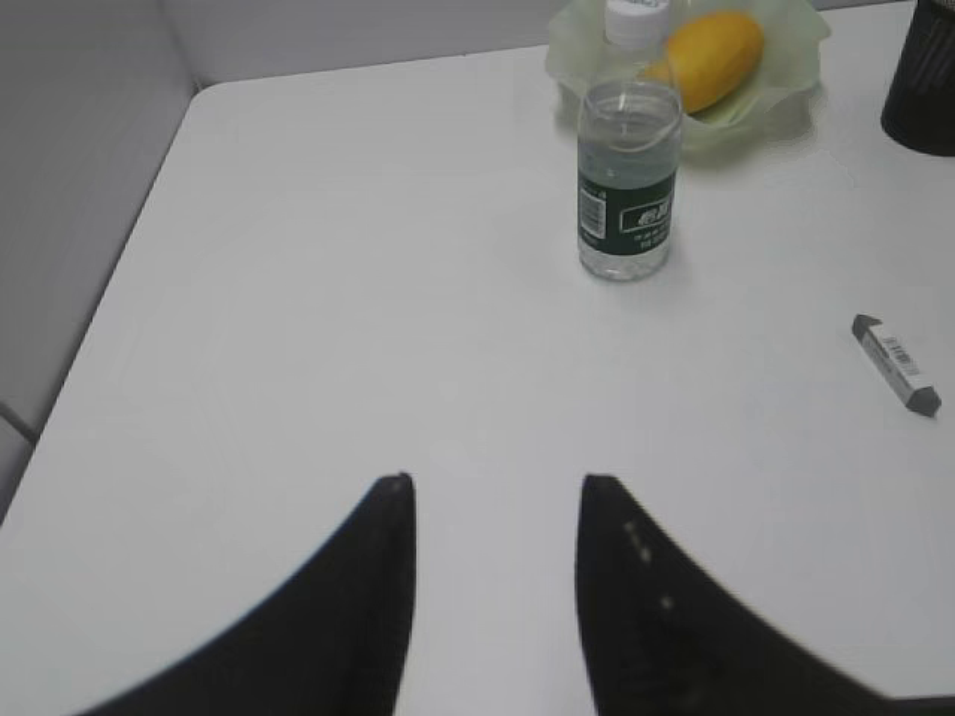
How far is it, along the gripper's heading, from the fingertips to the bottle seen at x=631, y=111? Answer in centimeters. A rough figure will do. Approximately 31 centimeters.
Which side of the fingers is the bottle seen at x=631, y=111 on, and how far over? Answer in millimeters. Right by 78 millimeters.
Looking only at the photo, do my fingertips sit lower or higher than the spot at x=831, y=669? Higher.
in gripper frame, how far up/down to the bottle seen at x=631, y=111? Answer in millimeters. Up by 45 millimeters.
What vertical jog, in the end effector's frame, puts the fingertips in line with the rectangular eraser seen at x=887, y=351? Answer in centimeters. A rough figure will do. Down by 8 centimeters.
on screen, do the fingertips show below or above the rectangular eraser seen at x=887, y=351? Below.
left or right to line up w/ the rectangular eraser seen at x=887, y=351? Right.
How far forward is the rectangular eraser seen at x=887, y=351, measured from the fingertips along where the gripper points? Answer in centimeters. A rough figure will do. Approximately 27 centimeters.
